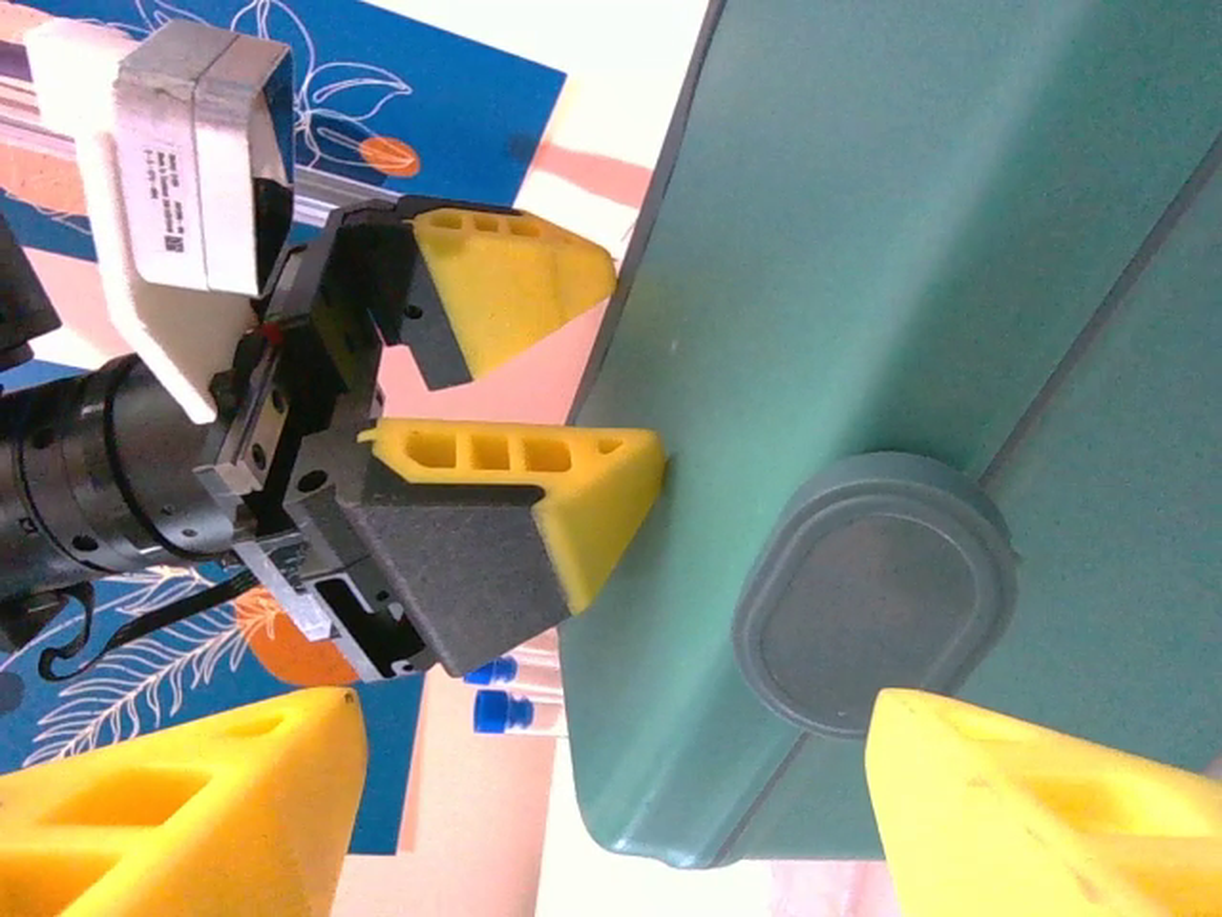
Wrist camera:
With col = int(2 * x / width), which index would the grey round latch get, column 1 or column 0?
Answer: column 1
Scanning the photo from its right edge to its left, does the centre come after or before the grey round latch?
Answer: after
